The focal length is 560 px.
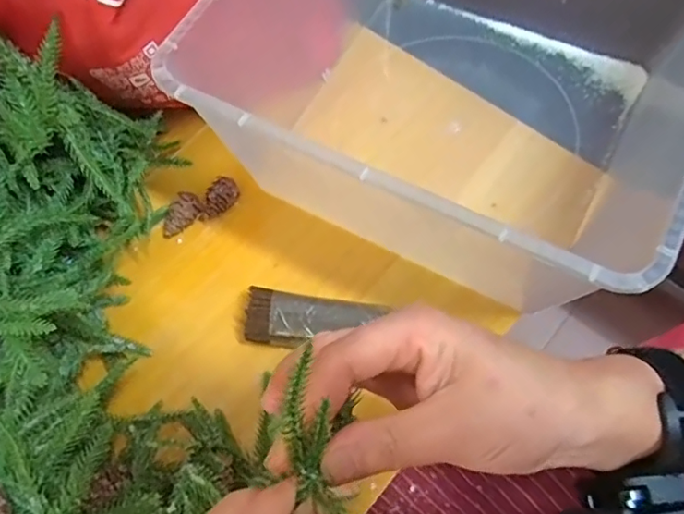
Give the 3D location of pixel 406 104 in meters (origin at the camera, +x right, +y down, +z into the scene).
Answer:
(0.055, -0.130, 0.473)

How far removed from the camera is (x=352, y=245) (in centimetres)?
41.9

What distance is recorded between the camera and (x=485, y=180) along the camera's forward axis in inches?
17.51

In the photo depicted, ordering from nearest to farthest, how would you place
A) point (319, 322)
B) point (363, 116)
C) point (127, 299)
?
point (319, 322)
point (127, 299)
point (363, 116)

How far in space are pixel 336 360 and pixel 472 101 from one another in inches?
13.17

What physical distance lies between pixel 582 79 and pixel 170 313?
38.6 cm

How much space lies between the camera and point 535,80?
0.474 m

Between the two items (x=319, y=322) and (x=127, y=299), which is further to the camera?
(x=127, y=299)

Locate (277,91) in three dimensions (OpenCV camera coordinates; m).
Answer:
(-0.060, -0.154, 0.517)

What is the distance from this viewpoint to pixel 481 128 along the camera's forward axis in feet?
1.498

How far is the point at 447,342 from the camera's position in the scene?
0.208 meters

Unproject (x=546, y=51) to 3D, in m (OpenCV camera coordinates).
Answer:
(0.177, -0.177, 0.479)

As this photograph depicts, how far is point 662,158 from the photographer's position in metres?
0.421

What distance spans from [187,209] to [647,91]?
379 mm

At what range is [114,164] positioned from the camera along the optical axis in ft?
1.332

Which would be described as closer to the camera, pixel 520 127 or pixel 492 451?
pixel 492 451

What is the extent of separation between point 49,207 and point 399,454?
0.319 metres

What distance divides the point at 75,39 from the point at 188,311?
195 millimetres

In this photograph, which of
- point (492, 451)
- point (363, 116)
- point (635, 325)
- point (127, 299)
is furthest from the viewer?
point (635, 325)

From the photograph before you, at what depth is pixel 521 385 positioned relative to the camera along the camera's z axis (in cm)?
20.0

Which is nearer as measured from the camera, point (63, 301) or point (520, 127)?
point (63, 301)

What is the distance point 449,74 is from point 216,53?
0.210 meters

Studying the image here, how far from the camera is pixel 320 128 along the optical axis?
46.8 cm
